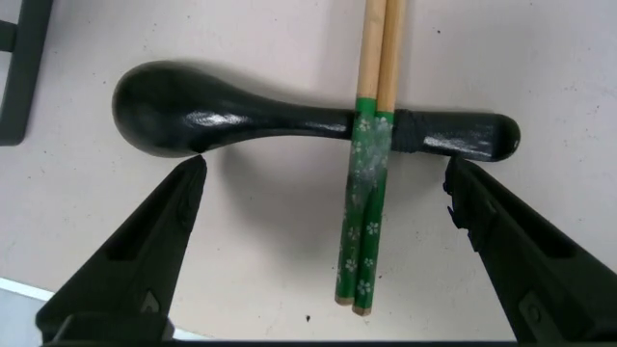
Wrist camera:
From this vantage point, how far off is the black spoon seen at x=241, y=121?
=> About 11.8cm.
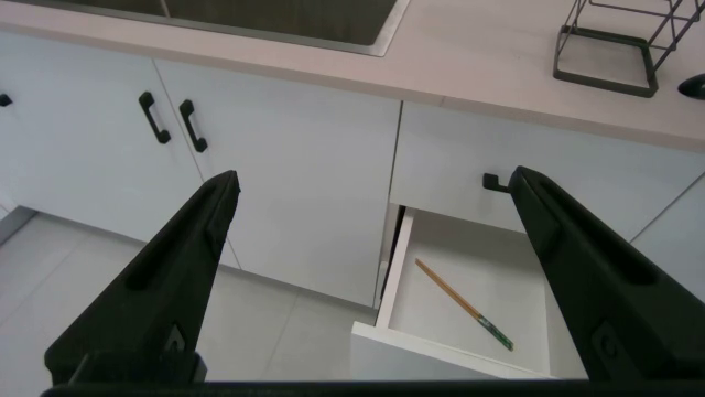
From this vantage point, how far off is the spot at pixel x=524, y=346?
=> About 64.5cm.
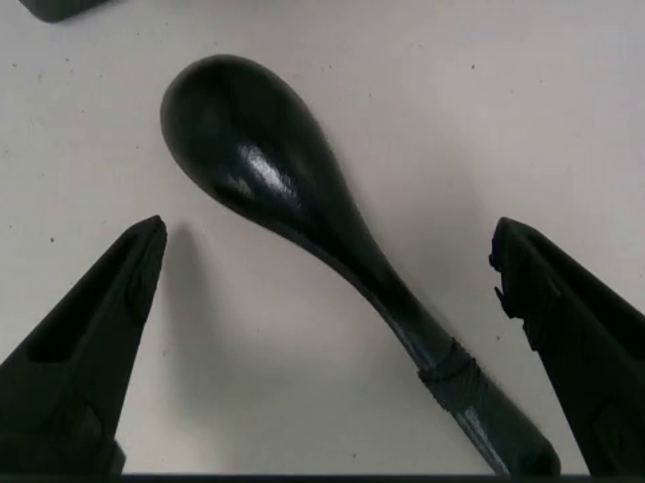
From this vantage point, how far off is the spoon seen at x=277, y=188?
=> About 11.4cm.
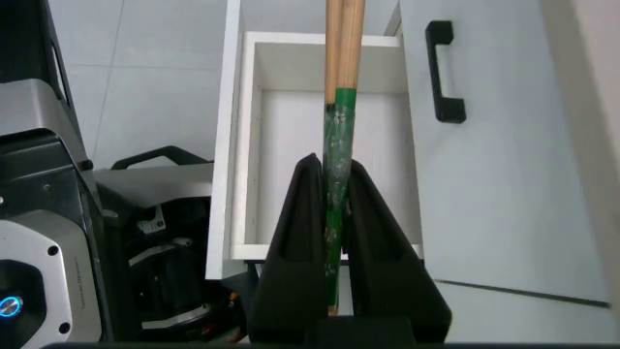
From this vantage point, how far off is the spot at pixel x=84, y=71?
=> About 105.1cm.
